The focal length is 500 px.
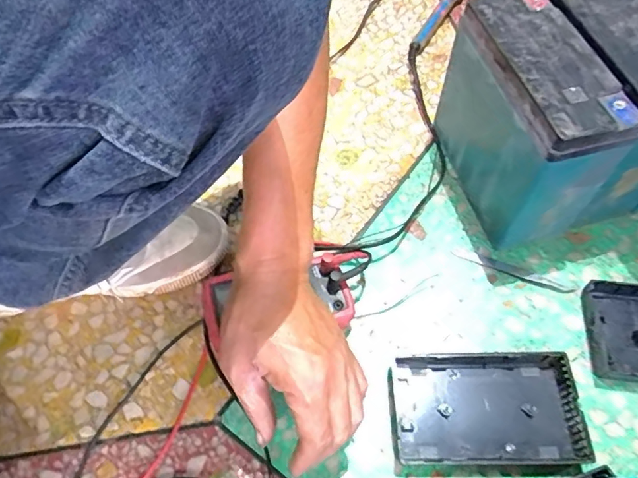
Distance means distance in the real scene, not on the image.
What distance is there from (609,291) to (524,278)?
72mm

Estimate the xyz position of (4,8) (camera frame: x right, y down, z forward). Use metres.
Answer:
(-0.101, -0.074, 0.155)

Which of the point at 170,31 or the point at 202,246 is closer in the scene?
the point at 170,31

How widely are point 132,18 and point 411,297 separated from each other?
385 millimetres

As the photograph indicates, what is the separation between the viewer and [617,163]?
0.43 m

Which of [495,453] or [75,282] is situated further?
[495,453]

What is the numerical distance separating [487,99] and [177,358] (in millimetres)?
369

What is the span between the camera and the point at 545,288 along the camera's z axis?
0.49 m

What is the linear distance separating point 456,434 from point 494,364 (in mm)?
70

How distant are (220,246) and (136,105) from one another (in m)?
0.33

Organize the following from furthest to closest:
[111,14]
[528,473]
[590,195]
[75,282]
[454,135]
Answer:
[454,135] → [590,195] → [528,473] → [75,282] → [111,14]

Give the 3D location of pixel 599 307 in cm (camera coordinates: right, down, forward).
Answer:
(25.7, 6.3, 46.8)

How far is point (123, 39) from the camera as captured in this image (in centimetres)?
15.7

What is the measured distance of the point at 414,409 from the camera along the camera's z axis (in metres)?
0.43

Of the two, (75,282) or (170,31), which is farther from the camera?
(75,282)

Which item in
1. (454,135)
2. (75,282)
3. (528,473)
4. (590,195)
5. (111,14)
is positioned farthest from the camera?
(454,135)

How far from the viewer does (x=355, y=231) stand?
527 mm

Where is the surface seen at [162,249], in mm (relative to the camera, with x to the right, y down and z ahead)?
(-148, 10, 465)

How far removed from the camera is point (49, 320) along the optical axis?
478 millimetres

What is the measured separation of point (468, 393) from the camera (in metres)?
0.44

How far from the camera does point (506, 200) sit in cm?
47.0

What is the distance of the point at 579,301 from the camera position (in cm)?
48.3

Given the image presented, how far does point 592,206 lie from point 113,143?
457 millimetres
